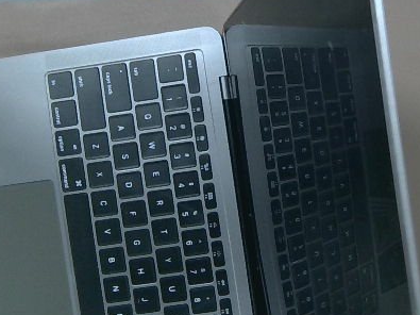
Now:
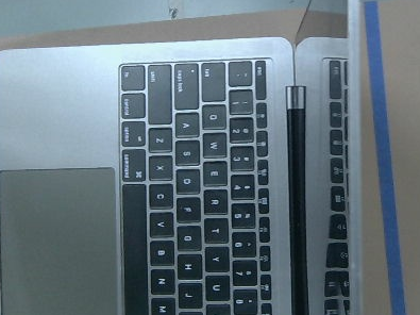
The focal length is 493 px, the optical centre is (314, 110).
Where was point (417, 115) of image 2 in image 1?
out of view
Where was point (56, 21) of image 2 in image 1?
out of view
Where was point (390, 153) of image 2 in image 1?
out of view
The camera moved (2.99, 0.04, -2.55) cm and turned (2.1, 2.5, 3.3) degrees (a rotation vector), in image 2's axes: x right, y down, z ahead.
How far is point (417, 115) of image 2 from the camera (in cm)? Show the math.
In image 1: out of view, so can't triangulate
Estimated depth: about 35.6 cm
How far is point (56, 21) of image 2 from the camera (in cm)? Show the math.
In image 1: out of view, so can't triangulate
Estimated depth: about 122.9 cm
